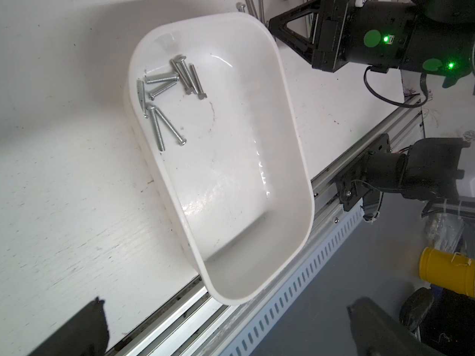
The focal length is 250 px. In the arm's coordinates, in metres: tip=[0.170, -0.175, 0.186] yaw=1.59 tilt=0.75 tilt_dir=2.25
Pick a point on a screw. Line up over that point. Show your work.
Screw: at (179, 138)
Going straight down, the gripper lands at: (121, 219)
Gap right in the picture ≈ 0.055 m
Gap up in the picture ≈ 0.072 m
Picture right, in the arm's axes = (cos(yaw), sin(yaw)) = (cos(1.59), sin(1.59)) = (-0.019, 1.000)
Picture up, in the arm's axes = (-sin(yaw), cos(yaw)) = (-1.000, -0.019)
Move = gap right * picture right + gap up * picture up = 0.055 * (-0.019, 1.000) + 0.072 * (-1.000, -0.019) = (-0.073, 0.054) m
Target = tip + move = (0.170, -0.175) + (-0.073, 0.054) = (0.097, -0.121) m
Length of the move = sqrt((-0.073)^2 + 0.054^2) = 0.091 m
Lined up before moving (within 0.02 m)? 0.091 >= 0.02, so no
